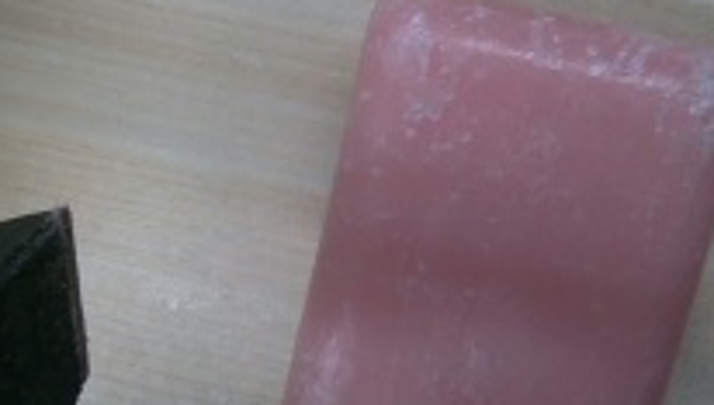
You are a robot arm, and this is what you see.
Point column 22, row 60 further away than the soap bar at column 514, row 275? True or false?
True.

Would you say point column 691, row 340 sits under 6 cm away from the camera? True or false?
False.

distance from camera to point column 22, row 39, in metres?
0.146 m.

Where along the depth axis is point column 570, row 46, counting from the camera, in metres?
0.098 m.

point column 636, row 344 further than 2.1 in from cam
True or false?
True.

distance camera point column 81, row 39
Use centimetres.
14.4 cm.

